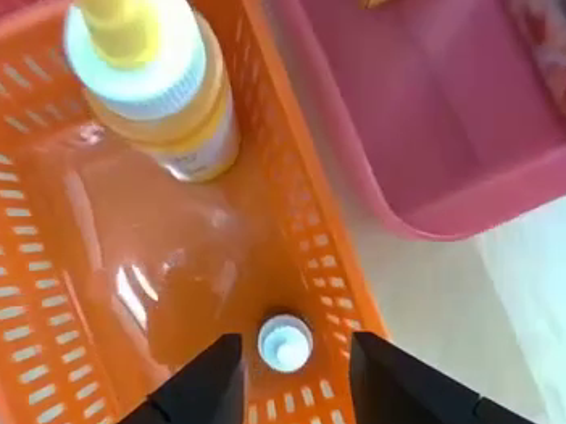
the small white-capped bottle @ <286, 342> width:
18 millimeters
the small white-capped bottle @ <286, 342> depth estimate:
160 millimeters
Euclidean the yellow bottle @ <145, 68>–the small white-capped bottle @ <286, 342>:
88 millimeters
